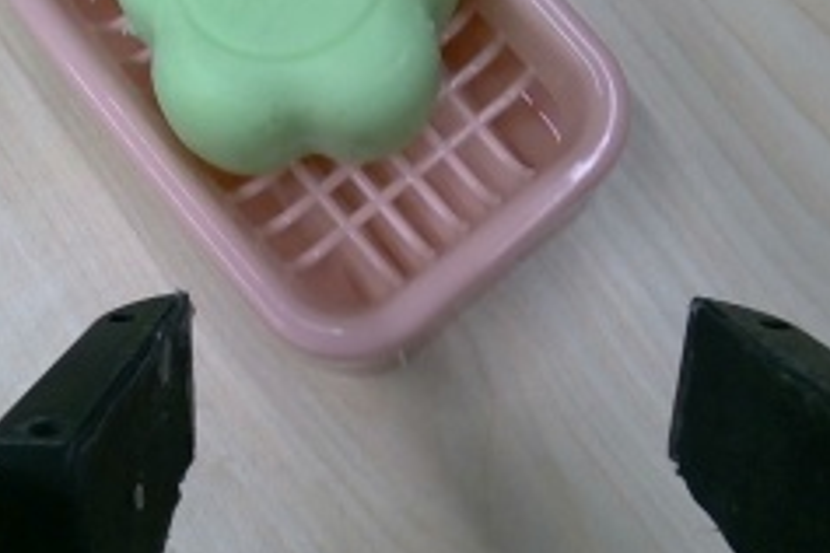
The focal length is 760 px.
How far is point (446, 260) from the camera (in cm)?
14.3
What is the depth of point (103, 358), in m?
0.079
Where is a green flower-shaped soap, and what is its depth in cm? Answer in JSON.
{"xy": [295, 5], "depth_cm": 13.0}
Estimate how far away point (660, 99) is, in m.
0.177
